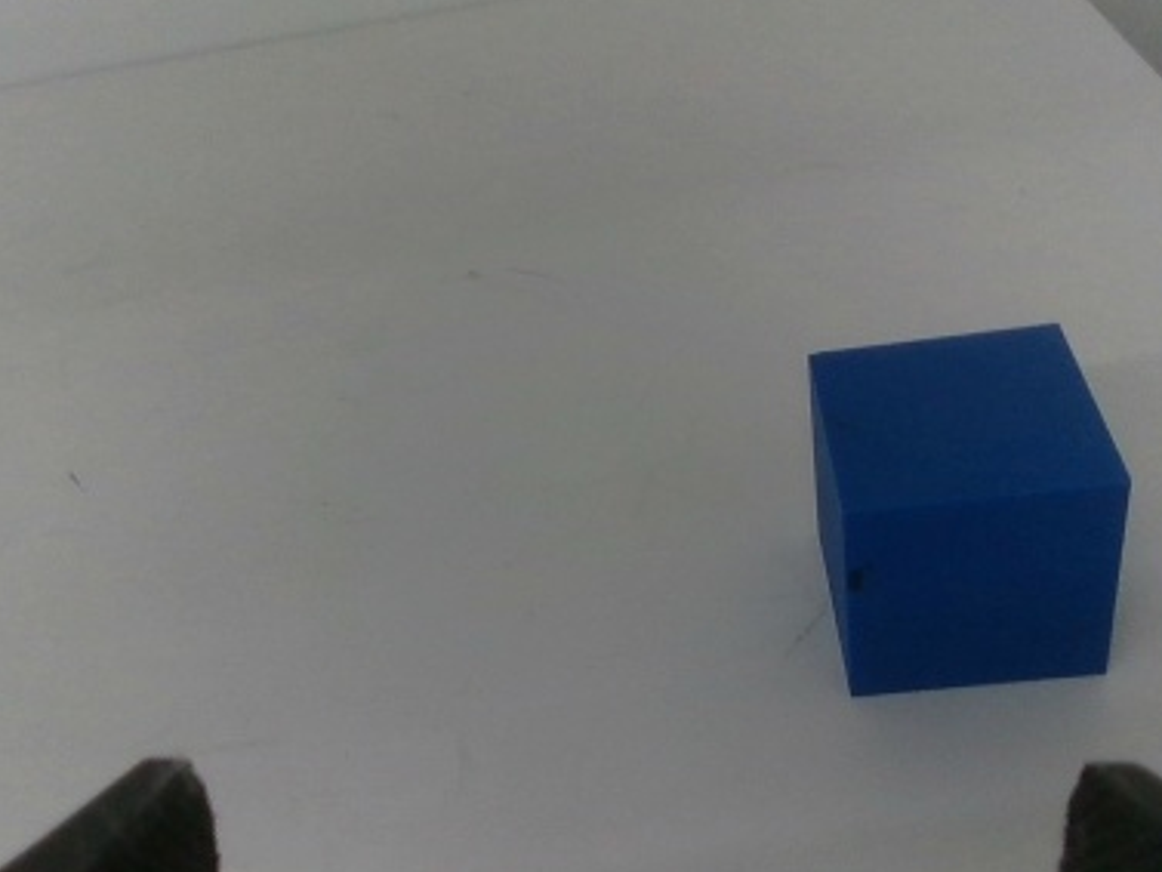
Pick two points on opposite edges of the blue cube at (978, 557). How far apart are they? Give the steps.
Actual span: about 6.9 cm
Edge pixels: (958, 336), (990, 682)
Span in the image = sqrt((990 - 958)^2 + (682 - 336)^2) = 347 px
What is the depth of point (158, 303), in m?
0.45
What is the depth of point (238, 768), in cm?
29.3
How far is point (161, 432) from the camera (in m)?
0.39
